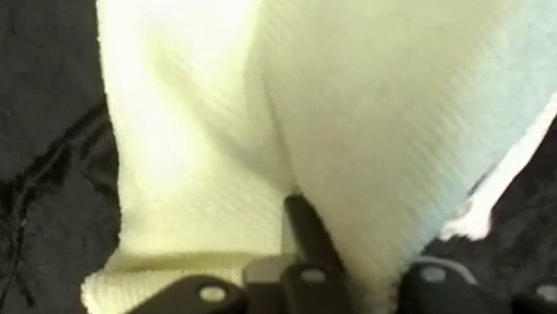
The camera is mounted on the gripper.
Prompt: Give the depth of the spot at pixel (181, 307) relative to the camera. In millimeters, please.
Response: 115

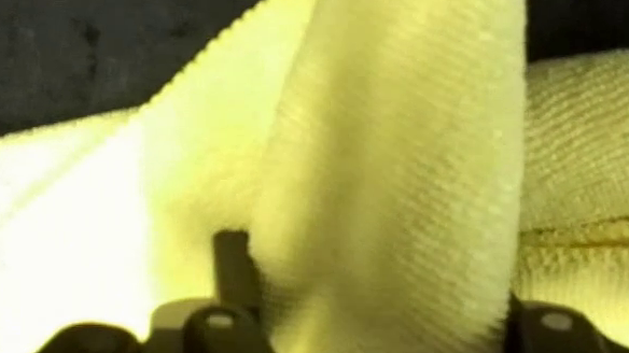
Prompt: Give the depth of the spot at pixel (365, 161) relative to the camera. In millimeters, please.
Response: 142

